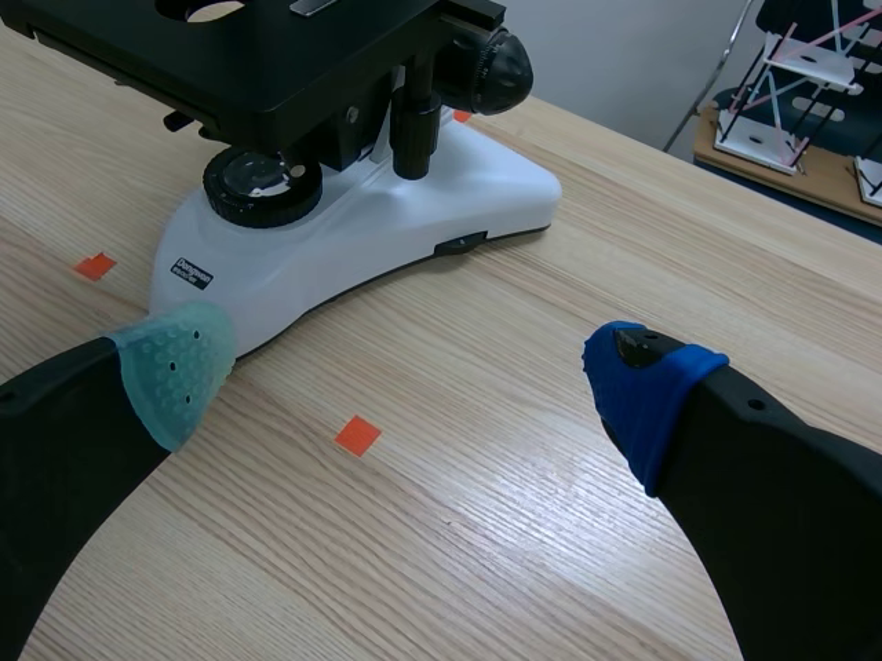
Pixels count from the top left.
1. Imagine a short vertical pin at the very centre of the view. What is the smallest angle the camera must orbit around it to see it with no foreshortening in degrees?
55
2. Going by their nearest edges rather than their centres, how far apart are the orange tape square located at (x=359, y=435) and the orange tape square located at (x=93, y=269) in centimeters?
19.6
